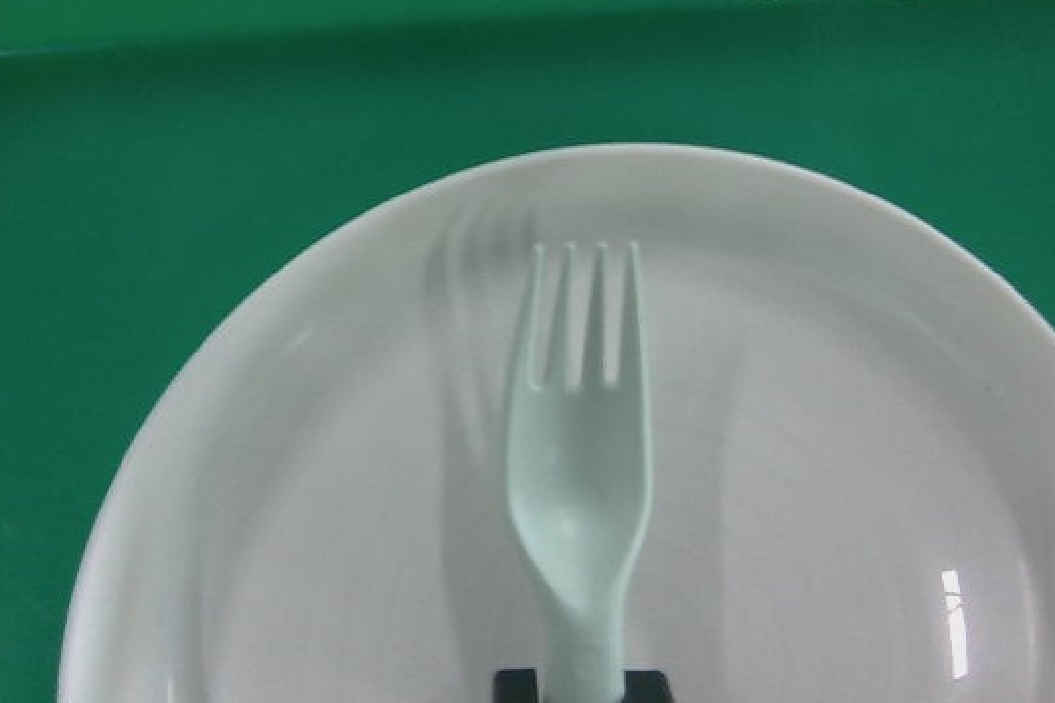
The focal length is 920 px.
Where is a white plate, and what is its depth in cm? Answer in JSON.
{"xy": [899, 514], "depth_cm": 17.0}
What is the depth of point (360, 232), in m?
0.157
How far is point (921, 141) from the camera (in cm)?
18.0
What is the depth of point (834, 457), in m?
0.170
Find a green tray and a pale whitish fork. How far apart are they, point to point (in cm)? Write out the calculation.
Green tray: at (170, 56), depth ≈ 17.5 cm
Pale whitish fork: at (579, 431), depth ≈ 16.5 cm
Difference across the image ≈ 10.4 cm
Depth difference = 17.5 − 16.5 = 1.0 cm
Total distance = √(difference across the image² + depth difference²) = √(10.4² + 1.0²) = 10.4 cm
